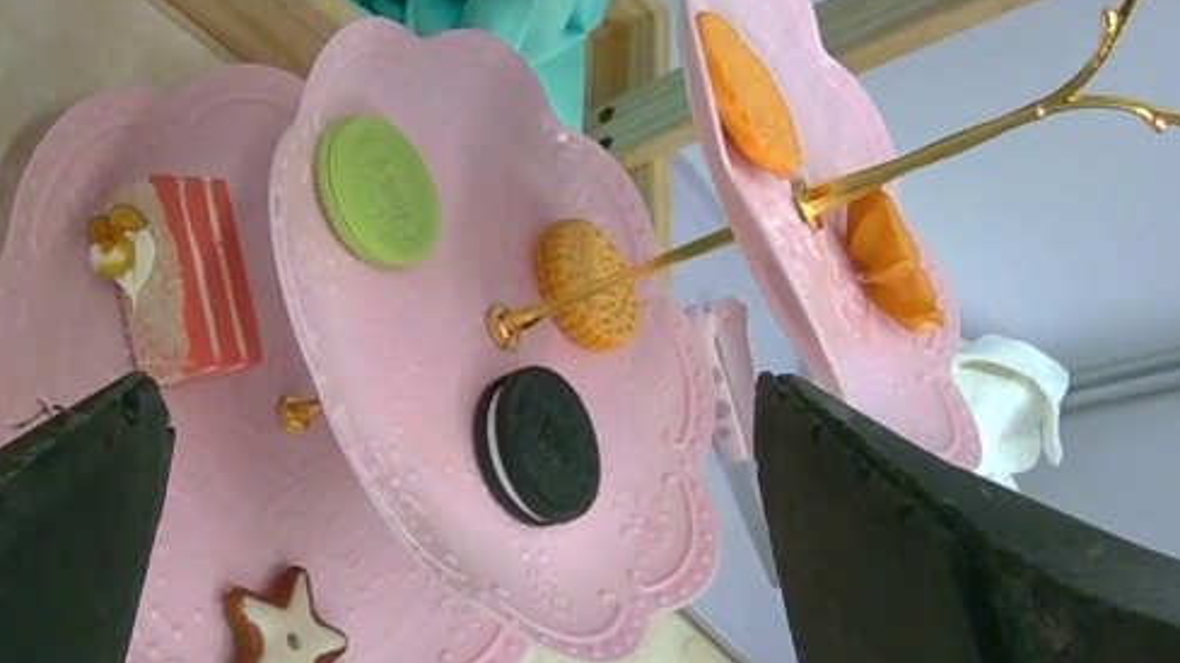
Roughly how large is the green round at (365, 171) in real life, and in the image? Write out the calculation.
True span ≈ 4.4 cm
Edges: (340, 120), (412, 263)
Apparent span = √((412 − 340)² + (263 − 120)²) = 160 px
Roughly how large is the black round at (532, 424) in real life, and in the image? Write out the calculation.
True span ≈ 4.4 cm
Edges: (522, 371), (552, 524)
Apparent span = √((552 − 522)² + (524 − 371)²) = 156 px
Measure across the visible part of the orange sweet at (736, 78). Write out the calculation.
True span ≈ 4.2 cm
Edges: (704, 13), (786, 177)
Apparent span = √((786 − 704)² + (177 − 13)²) = 183 px
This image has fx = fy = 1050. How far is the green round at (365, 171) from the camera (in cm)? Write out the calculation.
Distance = focal length × true span ÷ apparent span = 1050 × 4.4 ÷ 160 = 28.9 cm
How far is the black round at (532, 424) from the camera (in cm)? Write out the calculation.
Distance = focal length × true span ÷ apparent span = 1050 × 4.4 ÷ 156 = 29.6 cm
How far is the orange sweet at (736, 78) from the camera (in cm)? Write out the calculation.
Distance = focal length × true span ÷ apparent span = 1050 × 4.2 ÷ 183 = 24.1 cm
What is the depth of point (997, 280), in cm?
86.5
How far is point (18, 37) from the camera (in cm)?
34.7
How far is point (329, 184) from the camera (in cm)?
27.6
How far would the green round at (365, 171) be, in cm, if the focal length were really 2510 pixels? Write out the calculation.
Distance = focal length × true span ÷ apparent span = 2510 × 4.4 ÷ 160 = 69.0 cm
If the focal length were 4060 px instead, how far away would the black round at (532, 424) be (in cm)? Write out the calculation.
Distance = focal length × true span ÷ apparent span = 4060 × 4.4 ÷ 156 = 114.5 cm
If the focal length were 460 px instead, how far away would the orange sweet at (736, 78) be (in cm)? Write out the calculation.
Distance = focal length × true span ÷ apparent span = 460 × 4.2 ÷ 183 = 10.6 cm
